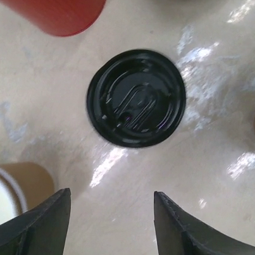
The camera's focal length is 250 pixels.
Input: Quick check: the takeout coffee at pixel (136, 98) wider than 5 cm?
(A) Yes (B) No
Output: A
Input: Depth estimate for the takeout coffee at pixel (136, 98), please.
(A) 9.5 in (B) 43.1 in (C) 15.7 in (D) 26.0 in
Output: A
